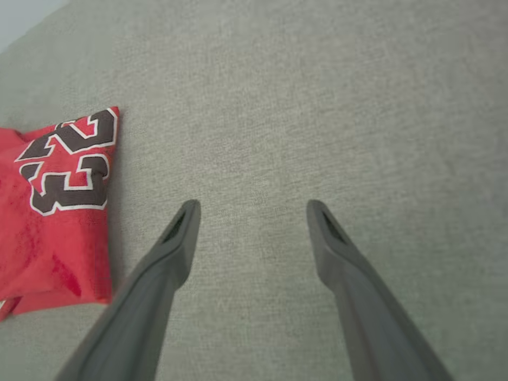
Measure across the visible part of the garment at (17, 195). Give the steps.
Physical size ≈ 16.6 cm
Endpoints: (10, 129), (30, 312)
Apparent size = √((30 − 10)² + (312 − 129)²) = 184 px
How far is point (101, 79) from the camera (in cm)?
24.3
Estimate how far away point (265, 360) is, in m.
0.145
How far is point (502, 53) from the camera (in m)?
0.131
